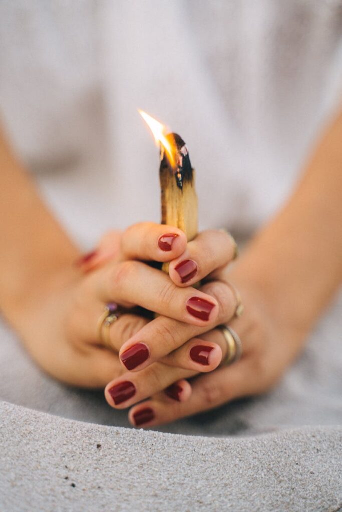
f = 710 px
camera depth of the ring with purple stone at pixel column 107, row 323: 345 mm.
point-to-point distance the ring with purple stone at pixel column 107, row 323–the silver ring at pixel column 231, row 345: 62 mm.
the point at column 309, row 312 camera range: 429 mm.
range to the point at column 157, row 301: 315 mm.
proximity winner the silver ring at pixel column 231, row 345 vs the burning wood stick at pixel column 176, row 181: The burning wood stick.
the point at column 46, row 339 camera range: 385 mm.
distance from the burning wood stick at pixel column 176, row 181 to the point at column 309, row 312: 164 mm.
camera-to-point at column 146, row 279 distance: 321 mm.
